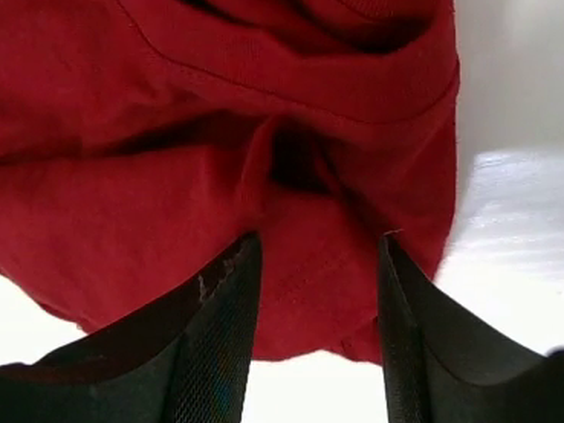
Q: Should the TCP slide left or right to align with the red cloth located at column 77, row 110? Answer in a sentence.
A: In the photo, the red cloth located at column 77, row 110 is found to the left of the gripper.
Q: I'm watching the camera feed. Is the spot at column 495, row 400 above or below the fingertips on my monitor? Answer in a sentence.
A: The spot at column 495, row 400 appears below the fingertips in the frame.
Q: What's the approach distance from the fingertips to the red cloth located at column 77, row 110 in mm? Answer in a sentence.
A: The remaining forward travel before the fingers are even with the red cloth located at column 77, row 110 is 50 mm.
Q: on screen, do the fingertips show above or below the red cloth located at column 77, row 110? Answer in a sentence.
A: In the picture, the fingertips are below the red cloth located at column 77, row 110.
